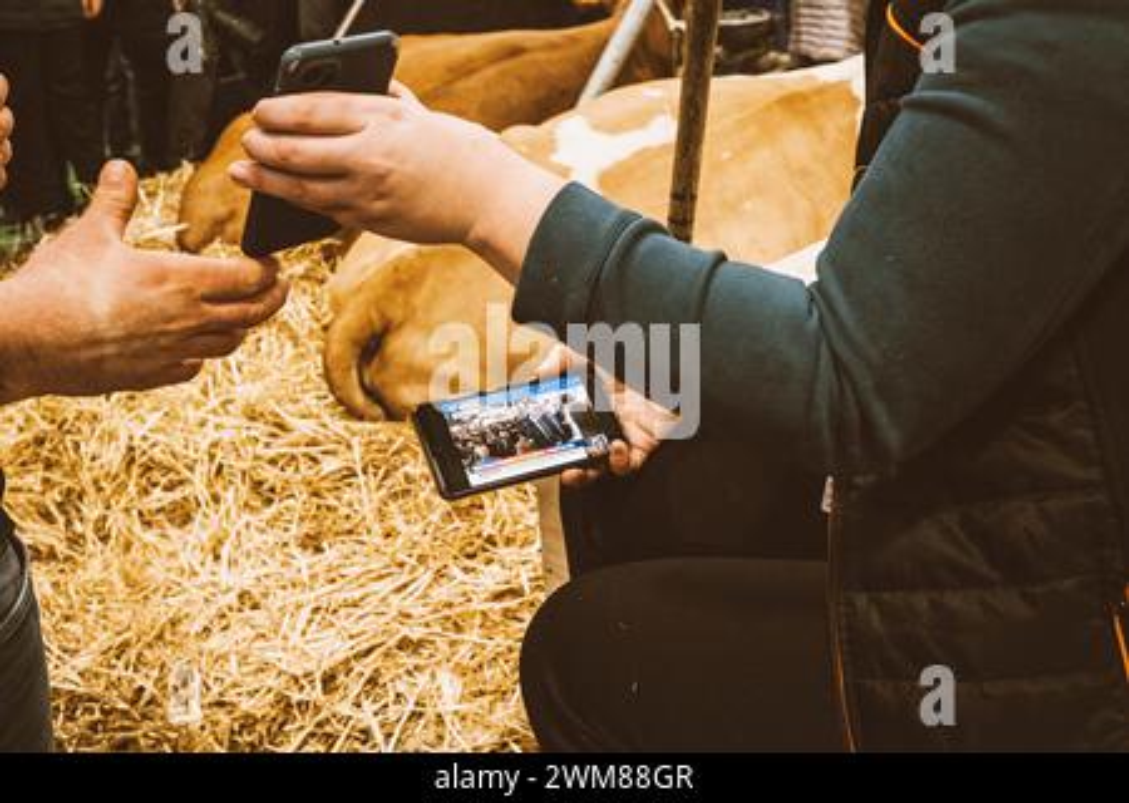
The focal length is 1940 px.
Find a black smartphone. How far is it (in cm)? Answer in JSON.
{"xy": [317, 76], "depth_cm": 134.4}
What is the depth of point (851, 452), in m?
1.289
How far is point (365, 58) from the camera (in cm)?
135.6
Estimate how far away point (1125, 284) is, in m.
1.245
